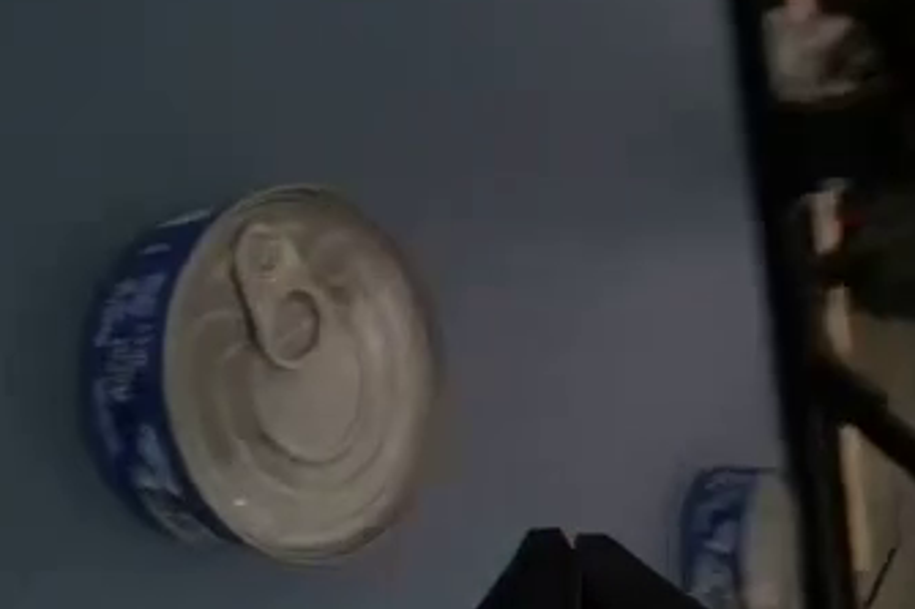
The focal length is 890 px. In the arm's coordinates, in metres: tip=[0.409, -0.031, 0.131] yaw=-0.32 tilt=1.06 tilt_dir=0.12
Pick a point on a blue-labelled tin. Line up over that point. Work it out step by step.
Blue-labelled tin: at (277, 364)
Spot straight below the gripper: (1, 523)
Offset right in the picture ≈ 0.044 m
Offset up in the picture ≈ 0.033 m
Picture right, in the arm's axes = (cos(yaw), sin(yaw)) = (cos(-0.32), sin(-0.32)) = (0.949, -0.315)
Picture up, in the arm's axes = (-sin(yaw), cos(yaw)) = (0.315, 0.949)
Move = offset right × picture right + offset up × picture up = 0.044 × (0.949, -0.315) + 0.033 × (0.315, 0.949) = (0.052, 0.017) m
Target = tip + move = (0.409, -0.031) + (0.052, 0.017) = (0.461, -0.014) m
Length of the move = √(0.052² + 0.017²) = 0.055 m
Already lined up (within 0.02 m)? 0.055 ≥ 0.02, so no
